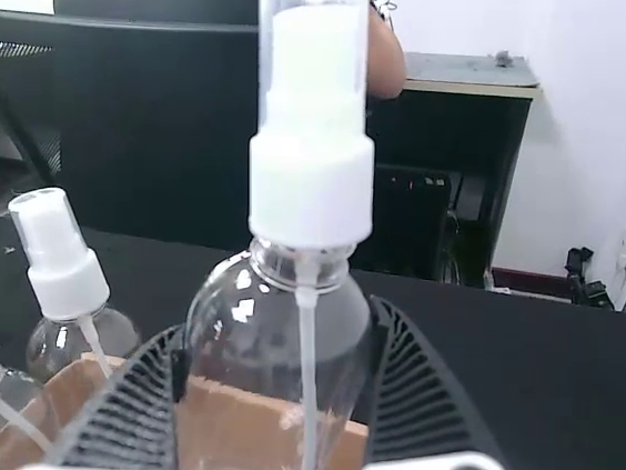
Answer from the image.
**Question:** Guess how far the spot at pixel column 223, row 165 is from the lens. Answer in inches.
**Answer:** Roughly 24.7 in from the viewpoint.

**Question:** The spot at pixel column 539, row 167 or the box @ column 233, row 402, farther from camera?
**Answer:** The spot at pixel column 539, row 167 is further away.

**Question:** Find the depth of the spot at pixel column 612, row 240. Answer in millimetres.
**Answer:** I'd estimate 1251 mm.

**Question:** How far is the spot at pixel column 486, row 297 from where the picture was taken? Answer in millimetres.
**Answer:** 351 mm.

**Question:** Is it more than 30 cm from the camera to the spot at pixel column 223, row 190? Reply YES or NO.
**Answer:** YES

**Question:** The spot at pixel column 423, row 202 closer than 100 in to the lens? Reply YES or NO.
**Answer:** YES

